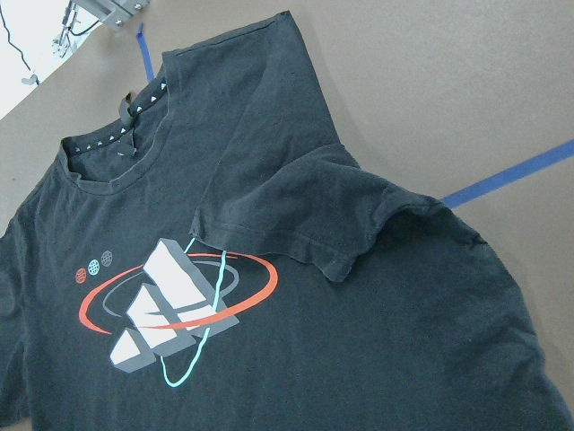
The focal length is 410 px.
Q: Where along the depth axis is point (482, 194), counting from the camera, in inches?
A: 11.7 in
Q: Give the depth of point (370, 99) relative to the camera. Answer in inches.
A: 13.8 in
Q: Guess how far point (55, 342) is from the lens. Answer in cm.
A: 47.8 cm
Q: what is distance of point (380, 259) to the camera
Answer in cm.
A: 31.8 cm
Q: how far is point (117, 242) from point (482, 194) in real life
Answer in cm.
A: 37.0 cm
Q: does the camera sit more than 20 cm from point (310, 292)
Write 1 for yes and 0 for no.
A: 1
